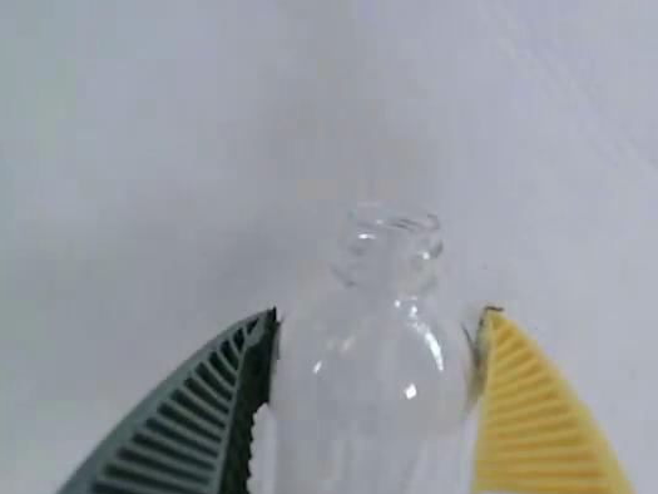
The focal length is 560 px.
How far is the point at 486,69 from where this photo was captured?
228 mm

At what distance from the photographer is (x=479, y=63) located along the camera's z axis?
0.229 m

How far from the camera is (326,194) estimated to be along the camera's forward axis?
219mm

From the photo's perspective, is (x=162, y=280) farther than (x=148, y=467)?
Yes

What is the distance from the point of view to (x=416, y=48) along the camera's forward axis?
0.233 meters

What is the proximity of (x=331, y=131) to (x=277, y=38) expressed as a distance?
1.96 inches

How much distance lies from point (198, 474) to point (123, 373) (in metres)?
0.133

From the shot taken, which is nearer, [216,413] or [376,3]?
[216,413]

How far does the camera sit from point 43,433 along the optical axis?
7.94 inches

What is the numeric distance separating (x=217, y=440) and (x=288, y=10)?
0.661 ft

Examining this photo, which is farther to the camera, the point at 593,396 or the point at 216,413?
the point at 593,396

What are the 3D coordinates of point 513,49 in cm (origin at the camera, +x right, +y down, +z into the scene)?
(7.5, -8.1, 23.0)

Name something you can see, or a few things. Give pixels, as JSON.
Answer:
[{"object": "clear bottle", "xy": [375, 365]}]

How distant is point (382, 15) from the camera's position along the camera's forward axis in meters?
0.239

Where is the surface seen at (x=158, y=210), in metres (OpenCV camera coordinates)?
(-0.067, -0.014, 0.222)

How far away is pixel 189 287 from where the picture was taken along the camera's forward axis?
0.213m

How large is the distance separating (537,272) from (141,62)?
0.182 meters

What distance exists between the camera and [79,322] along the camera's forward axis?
0.213 meters
